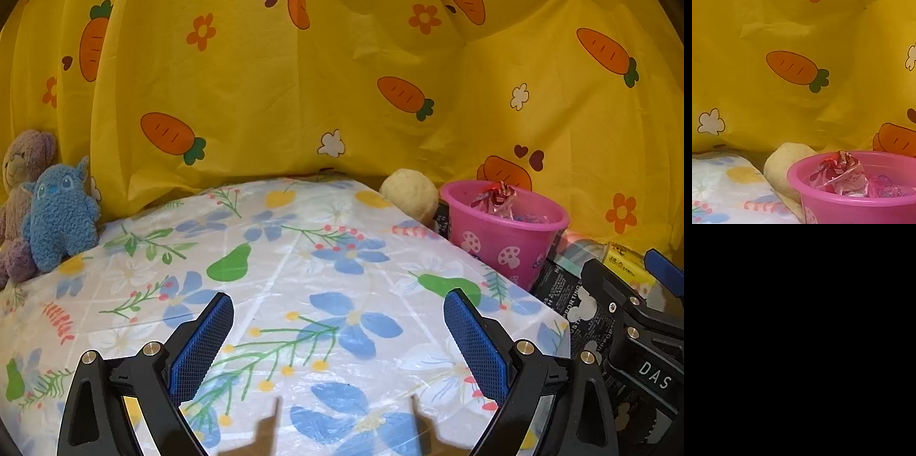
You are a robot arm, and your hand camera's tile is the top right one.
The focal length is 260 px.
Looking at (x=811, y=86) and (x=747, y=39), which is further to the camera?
(x=811, y=86)

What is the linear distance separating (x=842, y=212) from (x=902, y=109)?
1.079ft

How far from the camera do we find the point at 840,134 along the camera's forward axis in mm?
728

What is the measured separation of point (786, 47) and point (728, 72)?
160mm

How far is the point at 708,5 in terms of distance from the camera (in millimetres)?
556

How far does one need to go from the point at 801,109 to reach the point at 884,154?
11.48 inches

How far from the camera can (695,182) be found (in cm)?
47.0

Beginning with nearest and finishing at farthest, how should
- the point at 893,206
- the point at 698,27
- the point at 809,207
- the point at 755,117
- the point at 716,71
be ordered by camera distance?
the point at 893,206, the point at 809,207, the point at 698,27, the point at 716,71, the point at 755,117

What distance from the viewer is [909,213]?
0.28 meters

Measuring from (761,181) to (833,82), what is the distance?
0.34 meters

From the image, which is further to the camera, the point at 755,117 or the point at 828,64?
the point at 828,64

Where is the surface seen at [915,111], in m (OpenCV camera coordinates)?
(0.232, -0.008, 0.522)

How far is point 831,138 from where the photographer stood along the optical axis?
28.98 inches

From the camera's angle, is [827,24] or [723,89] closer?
[723,89]

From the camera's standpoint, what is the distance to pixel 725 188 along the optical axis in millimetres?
455

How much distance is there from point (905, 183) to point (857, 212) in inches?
7.87

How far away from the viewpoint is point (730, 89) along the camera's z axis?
1.956 feet

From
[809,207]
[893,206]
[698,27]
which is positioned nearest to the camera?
[893,206]

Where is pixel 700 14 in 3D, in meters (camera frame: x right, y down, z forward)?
(-0.229, -0.231, 0.535)

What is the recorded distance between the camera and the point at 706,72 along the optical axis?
1.784 feet

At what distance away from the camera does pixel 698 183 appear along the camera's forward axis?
1.532 ft

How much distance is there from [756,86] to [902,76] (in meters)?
0.35

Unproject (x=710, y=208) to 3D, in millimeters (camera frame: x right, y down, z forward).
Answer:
(-158, 152, 393)
